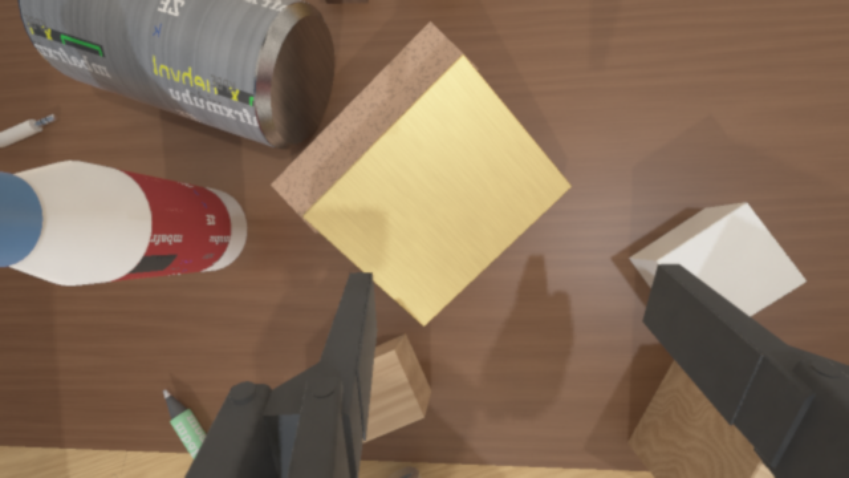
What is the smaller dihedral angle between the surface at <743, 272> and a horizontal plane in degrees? 0
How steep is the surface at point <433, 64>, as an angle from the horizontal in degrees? 0
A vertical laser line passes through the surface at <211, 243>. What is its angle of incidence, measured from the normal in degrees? 90
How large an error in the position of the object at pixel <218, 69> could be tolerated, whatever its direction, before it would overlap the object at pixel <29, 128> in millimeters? 48
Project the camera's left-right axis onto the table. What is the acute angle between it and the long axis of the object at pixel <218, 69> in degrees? 19
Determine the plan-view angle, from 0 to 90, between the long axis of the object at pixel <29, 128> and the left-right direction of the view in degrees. 19
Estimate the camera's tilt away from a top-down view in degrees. 7
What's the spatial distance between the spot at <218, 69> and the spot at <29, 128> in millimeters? 165
